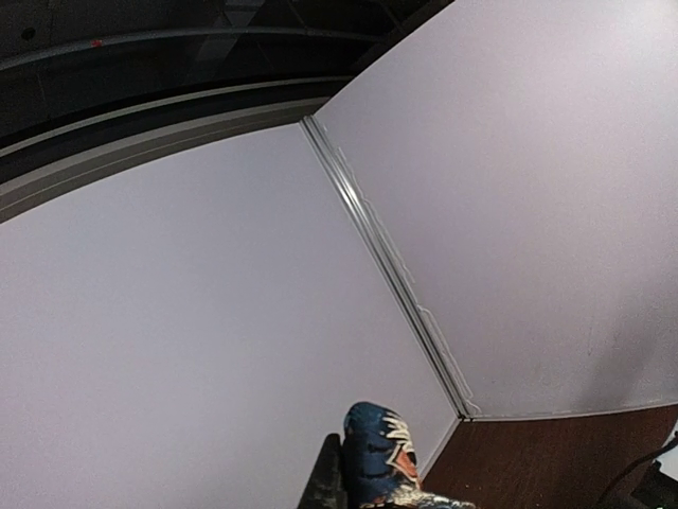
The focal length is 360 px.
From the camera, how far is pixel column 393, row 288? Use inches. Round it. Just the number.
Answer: 37
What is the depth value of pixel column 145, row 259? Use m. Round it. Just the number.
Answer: 0.56
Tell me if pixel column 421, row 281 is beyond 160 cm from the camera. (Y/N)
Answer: N
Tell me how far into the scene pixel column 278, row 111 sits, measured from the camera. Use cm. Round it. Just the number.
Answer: 352
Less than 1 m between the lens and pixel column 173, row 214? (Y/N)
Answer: Y
